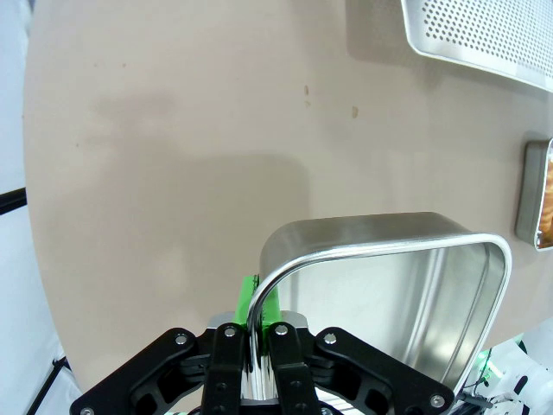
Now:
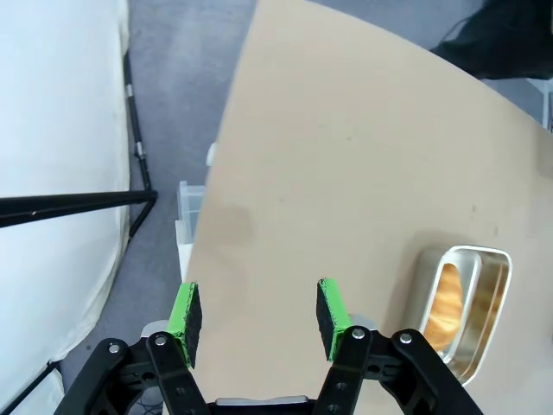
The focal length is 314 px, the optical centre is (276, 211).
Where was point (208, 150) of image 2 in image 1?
hidden
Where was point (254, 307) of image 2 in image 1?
[88, 250]
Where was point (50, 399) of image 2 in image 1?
[67, 397]
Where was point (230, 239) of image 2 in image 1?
[50, 194]
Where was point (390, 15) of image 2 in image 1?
out of view
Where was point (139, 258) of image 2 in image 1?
hidden
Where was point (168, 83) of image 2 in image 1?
hidden
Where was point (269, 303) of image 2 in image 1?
[98, 243]
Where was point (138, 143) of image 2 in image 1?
hidden
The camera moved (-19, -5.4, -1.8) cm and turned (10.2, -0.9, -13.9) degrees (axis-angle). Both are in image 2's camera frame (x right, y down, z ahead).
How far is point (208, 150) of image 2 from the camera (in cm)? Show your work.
Match in image 1: hidden, so can't triangulate
Estimated depth ~ 114.2 cm
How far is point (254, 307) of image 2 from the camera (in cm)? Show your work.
Match in image 1: (88, 250)
Lens distortion: too large to triangulate
Estimated depth ~ 31.5 cm
